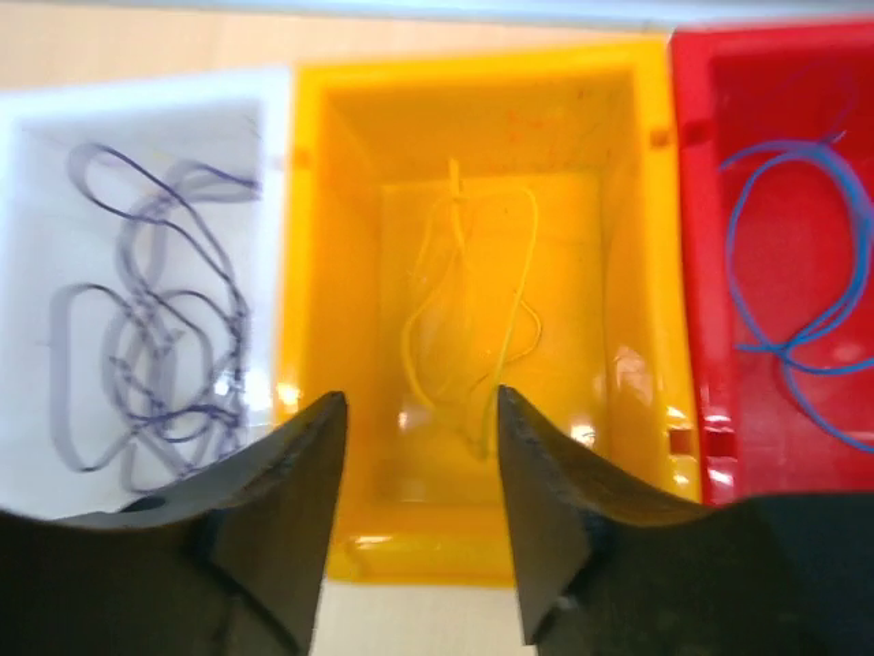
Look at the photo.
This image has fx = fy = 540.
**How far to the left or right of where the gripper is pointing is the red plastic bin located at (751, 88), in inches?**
Right: 4.2in.

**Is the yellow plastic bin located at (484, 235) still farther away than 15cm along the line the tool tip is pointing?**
Nope.

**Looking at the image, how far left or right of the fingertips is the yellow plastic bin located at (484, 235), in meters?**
Right: 0.025m.

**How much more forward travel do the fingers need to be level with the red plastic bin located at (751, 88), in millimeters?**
91mm.

